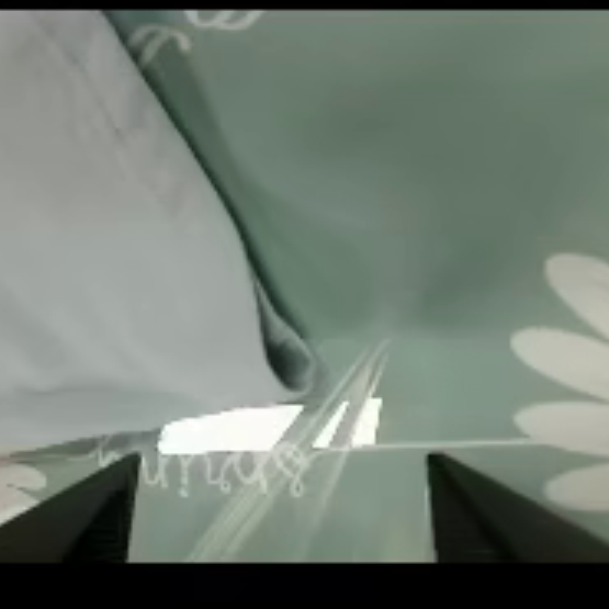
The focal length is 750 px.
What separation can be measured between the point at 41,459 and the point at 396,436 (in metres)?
0.180

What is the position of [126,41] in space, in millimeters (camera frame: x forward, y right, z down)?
(193, -45, -67)

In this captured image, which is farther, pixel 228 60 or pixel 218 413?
pixel 218 413

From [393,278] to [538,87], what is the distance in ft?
0.194

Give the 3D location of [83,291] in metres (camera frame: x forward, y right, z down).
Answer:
(0.252, -0.074, -0.004)

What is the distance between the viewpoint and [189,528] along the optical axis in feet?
0.987

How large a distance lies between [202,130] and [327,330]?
65mm

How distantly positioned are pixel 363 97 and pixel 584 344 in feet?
0.253

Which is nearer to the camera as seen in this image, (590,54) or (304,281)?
(590,54)

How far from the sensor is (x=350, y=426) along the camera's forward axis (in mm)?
229

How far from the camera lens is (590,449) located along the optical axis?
0.195m

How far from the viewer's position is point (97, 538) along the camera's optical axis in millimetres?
158

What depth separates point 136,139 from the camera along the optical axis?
0.682 feet

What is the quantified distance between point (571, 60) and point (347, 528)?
16.6cm

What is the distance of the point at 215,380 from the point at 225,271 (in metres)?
0.044

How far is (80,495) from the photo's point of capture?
160mm

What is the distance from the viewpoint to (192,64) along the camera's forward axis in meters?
0.188

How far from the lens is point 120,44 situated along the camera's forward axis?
0.636 ft

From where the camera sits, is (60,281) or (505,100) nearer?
(505,100)

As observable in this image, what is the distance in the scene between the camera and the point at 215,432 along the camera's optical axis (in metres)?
0.261

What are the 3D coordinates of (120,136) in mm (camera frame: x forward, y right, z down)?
(210, -51, -47)
